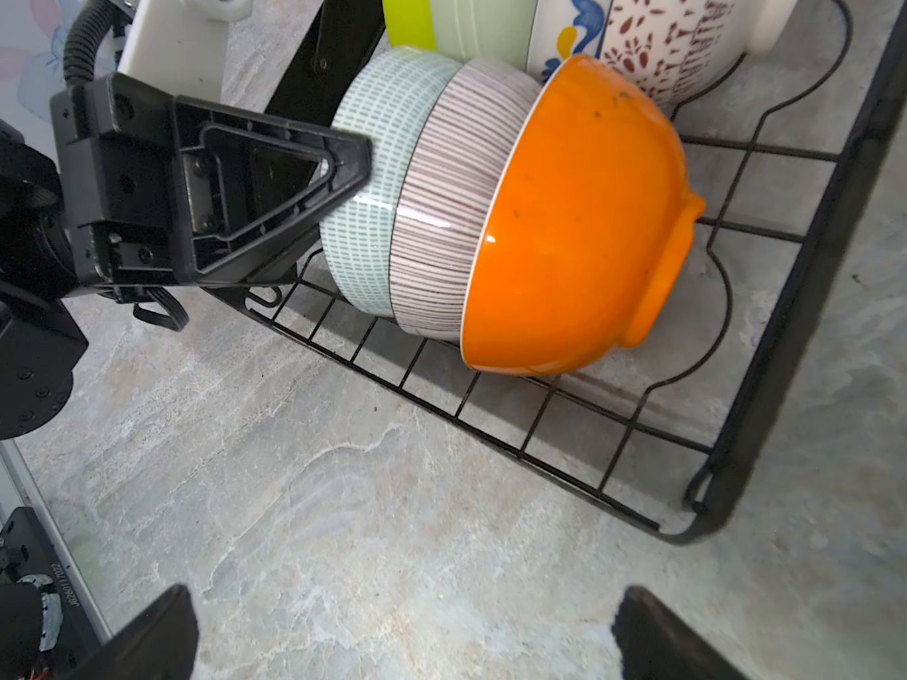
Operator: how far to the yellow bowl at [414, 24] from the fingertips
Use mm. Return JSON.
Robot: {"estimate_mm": 245}
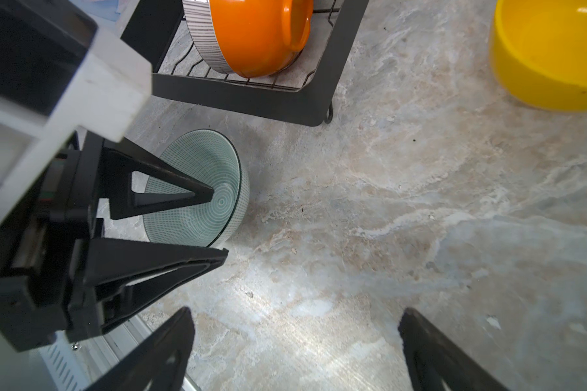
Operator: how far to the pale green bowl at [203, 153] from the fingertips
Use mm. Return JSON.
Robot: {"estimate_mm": 194}
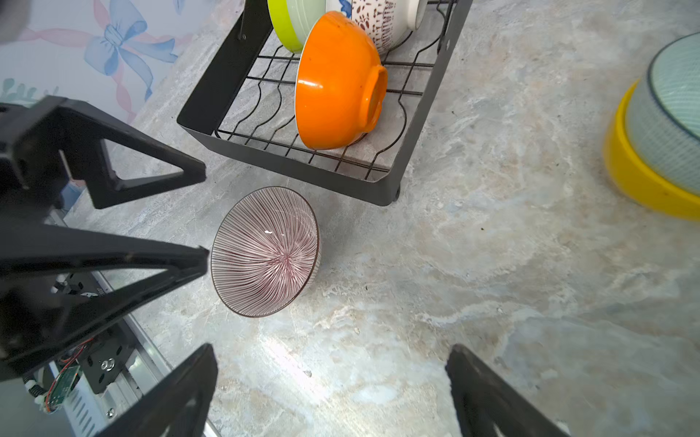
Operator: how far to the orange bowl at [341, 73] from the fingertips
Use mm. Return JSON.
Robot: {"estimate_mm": 206}
